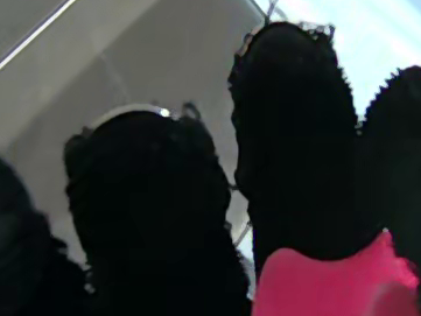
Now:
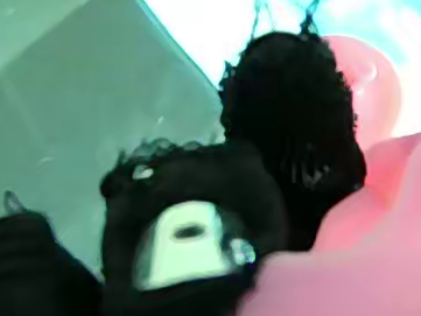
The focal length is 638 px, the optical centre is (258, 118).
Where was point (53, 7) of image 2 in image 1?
out of view
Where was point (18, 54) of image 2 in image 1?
[117, 35]
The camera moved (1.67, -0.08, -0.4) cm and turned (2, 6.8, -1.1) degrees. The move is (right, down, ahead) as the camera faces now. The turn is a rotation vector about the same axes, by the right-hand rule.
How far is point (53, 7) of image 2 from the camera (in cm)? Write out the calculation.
Same point in image 1: out of view, so can't triangulate
Estimated depth: about 49.3 cm
